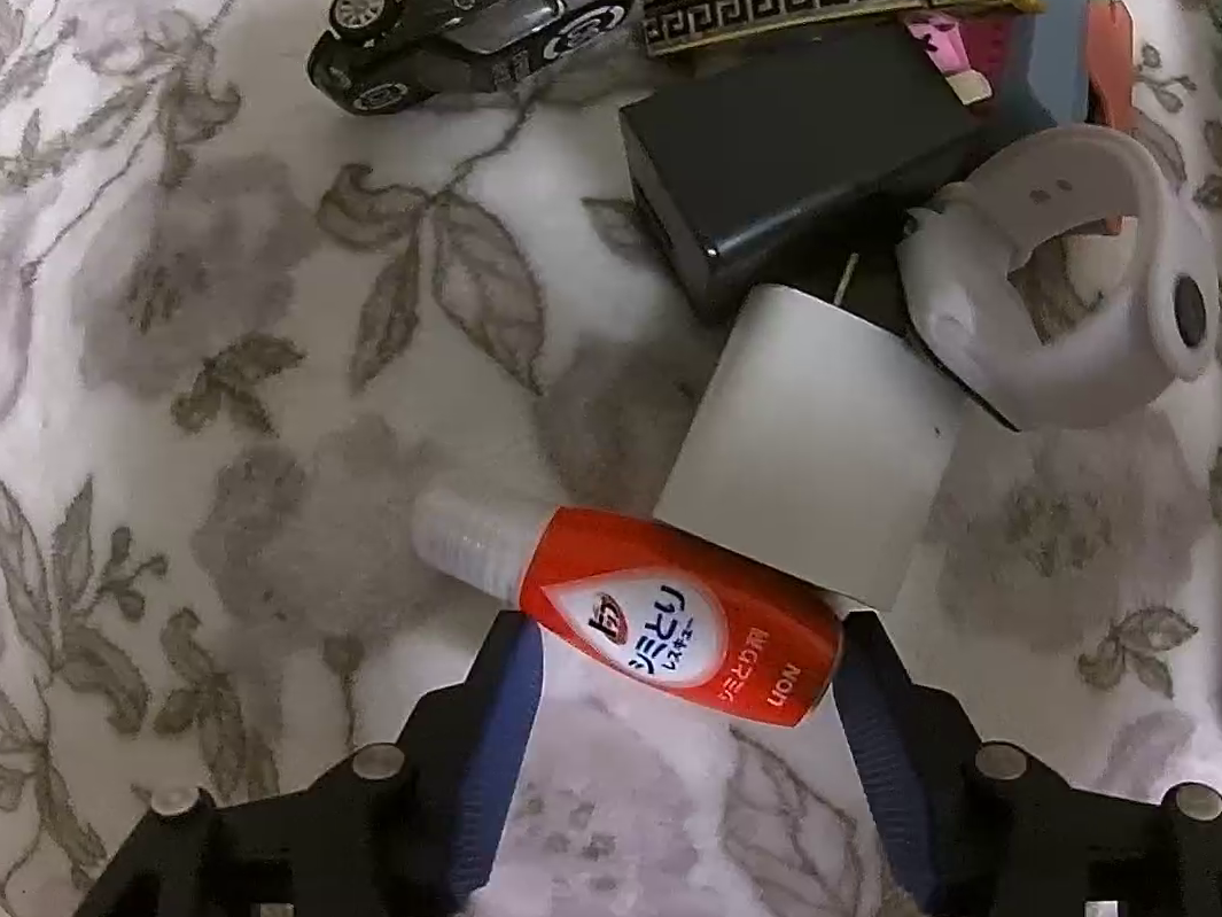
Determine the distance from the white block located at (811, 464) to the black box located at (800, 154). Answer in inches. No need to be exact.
2 in or so.

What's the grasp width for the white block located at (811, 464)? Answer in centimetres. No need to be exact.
Best guess: 4 cm.

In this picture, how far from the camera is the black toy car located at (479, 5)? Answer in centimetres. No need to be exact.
About 11 cm from the camera.

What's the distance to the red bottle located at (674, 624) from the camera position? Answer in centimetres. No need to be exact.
Around 11 cm.

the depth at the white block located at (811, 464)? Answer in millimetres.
105 mm, roughly.

